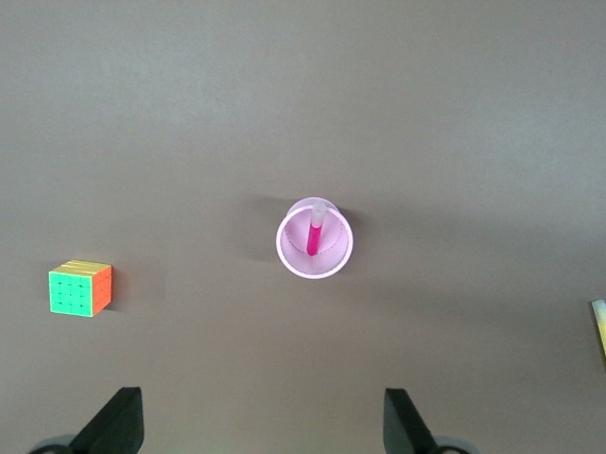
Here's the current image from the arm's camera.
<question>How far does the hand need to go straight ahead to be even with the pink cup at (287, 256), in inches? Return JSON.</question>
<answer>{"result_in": 14.0}</answer>
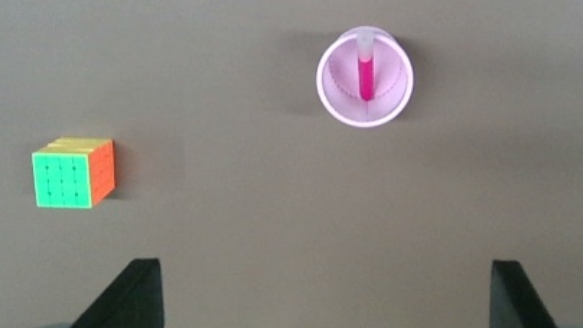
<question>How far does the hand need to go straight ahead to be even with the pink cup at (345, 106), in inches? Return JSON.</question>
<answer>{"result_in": 16.0}</answer>
